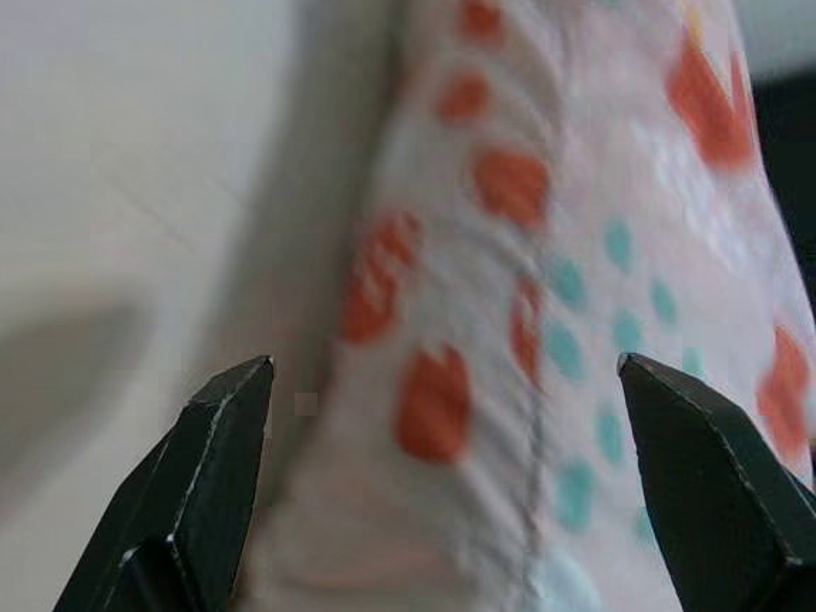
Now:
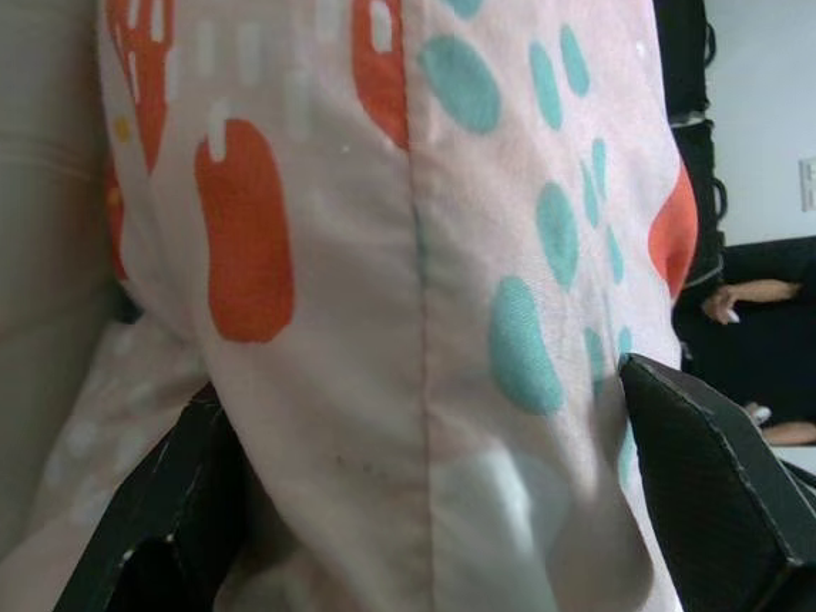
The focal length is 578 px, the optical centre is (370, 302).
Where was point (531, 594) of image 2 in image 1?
out of view
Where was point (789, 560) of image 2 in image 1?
on the gripper
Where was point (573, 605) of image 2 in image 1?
out of view
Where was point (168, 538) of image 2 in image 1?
on the gripper
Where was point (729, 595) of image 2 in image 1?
on the gripper
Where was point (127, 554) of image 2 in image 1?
on the gripper
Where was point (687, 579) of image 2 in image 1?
on the gripper
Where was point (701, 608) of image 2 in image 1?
on the gripper
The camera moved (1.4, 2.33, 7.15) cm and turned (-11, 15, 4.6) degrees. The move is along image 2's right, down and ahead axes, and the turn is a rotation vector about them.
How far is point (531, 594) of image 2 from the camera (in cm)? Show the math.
Match in image 1: out of view, so can't triangulate
Estimated depth: about 6.5 cm
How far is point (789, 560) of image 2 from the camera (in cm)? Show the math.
Match in image 1: it moves with the camera, so can't triangulate
Estimated depth: about 6.4 cm
